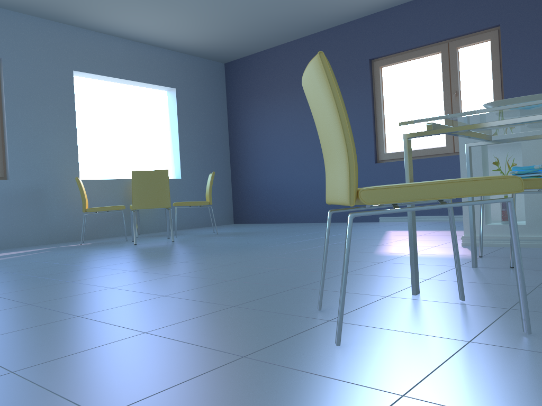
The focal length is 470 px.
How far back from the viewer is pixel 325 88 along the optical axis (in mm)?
1130

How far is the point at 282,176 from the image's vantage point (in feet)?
21.8

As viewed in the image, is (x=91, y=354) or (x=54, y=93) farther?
(x=54, y=93)

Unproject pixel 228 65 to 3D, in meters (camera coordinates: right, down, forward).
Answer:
(-0.66, -2.12, 7.23)

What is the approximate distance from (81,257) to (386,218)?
11.5 ft

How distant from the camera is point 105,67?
5743mm

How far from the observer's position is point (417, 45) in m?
5.27

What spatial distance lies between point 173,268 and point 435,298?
1.55 meters

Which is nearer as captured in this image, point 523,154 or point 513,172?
point 513,172

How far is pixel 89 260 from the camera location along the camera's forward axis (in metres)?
3.27

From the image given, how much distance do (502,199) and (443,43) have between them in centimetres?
461

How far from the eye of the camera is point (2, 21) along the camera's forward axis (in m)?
4.88

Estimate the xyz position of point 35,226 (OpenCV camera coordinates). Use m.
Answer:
(-2.53, 0.25, 5.05)

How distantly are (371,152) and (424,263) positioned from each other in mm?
3567

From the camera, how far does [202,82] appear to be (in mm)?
6931

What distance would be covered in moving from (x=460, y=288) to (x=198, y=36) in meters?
5.40

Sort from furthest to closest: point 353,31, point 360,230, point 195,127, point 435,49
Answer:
point 195,127
point 353,31
point 435,49
point 360,230

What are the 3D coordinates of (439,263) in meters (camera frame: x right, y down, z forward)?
(0.82, 0.29, 2.28)

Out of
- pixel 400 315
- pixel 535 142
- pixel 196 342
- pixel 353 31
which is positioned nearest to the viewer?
pixel 196 342

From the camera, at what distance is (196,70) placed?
6848 mm

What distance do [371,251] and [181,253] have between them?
137 centimetres

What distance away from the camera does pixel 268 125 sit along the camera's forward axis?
6.76m

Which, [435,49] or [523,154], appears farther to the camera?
[435,49]
